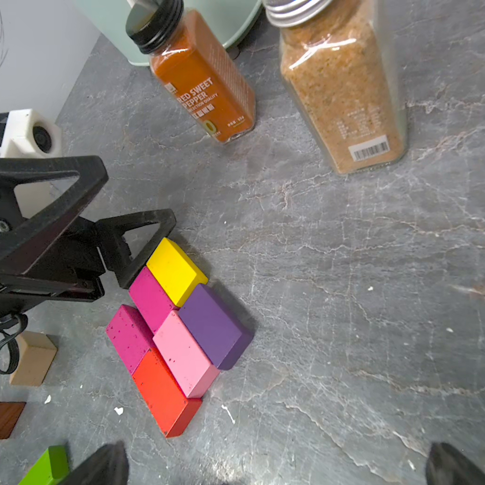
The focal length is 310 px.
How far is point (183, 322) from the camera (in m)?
0.24
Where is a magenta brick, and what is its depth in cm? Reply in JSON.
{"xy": [153, 303], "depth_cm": 26.4}
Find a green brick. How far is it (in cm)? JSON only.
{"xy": [50, 469], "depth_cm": 27.0}
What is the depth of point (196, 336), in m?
0.23
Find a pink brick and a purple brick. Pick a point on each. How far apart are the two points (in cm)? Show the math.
Pink brick: pixel (194, 371), depth ≈ 22.1 cm
Purple brick: pixel (222, 336), depth ≈ 21.8 cm
Offset across the image ≈ 3.1 cm
Depth offset = 22.1 - 21.8 = 0.3 cm
Total distance = sqrt(offset across the image^2 + depth offset^2) = sqrt(3.1^2 + 0.3^2) = 3.1 cm
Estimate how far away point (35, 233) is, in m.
0.18
